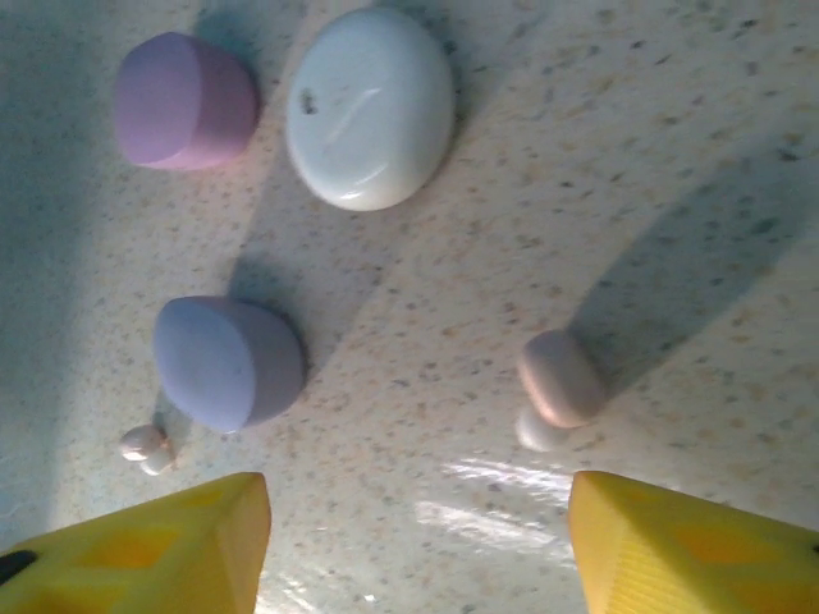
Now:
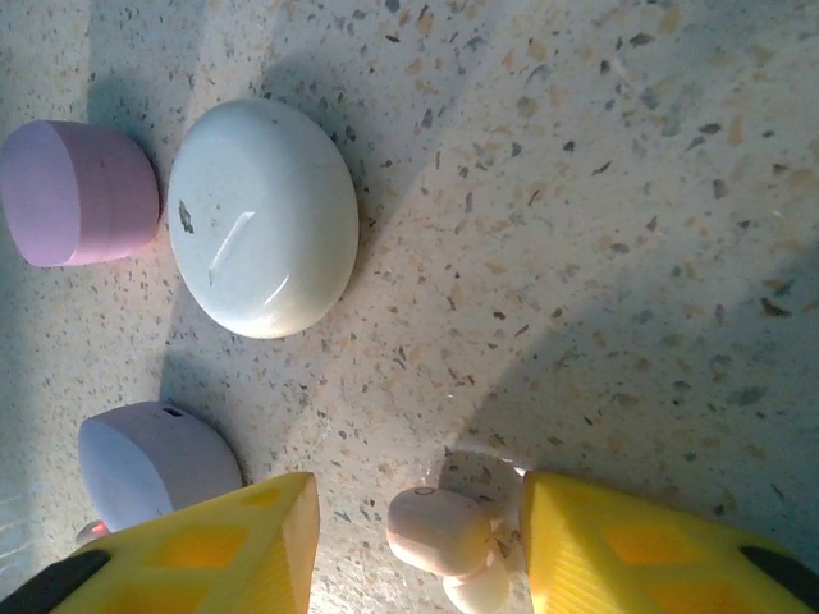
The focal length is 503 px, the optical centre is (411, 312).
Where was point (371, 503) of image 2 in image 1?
[431, 366]
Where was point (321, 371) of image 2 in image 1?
[398, 252]
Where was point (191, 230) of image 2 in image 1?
[313, 111]
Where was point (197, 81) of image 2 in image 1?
[310, 10]
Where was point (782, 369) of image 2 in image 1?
[792, 201]
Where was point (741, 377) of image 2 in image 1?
[760, 212]
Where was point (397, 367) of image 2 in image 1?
[470, 239]
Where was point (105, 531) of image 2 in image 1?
[149, 433]
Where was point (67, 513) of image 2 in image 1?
[100, 431]
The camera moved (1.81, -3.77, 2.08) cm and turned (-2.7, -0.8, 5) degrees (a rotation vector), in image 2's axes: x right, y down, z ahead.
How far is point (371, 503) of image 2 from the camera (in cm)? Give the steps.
In image 1: (431, 366)
Lens distortion: small
Corrected for the turn = (431, 366) rotated by (2.7, 0.8, -5) degrees = (442, 340)
Disparity in y = 340 − 503 = -163 px
Pixels from centre = 340 − 312 = 28 px
Depth = (focal length × move down − pixels from centre × move ahead) ÷ disparity = (503 × (-3.77) − 28 × 2.08) ÷ (-163) = (-1896.31 − 58.24) ÷ (-163) = -1954.55 ÷ (-163) = 12.0 cm
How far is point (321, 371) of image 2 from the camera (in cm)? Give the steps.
In image 1: (398, 252)
Lens distortion: small
Corrected for the turn = (398, 252) rotated by (2.7, 0.8, -5) degrees = (399, 229)
Disparity in y = 229 − 371 = -142 px
Pixels from centre = 229 − 312 = -83 px
Depth = (focal length × move down − pixels from centre × move ahead) ÷ disparity = (503 × (-3.77) − (-83) × 2.08) ÷ (-142) = (-1896.31 − (-172.64)) ÷ (-142) = -1723.67 ÷ (-142) = 12.1 cm
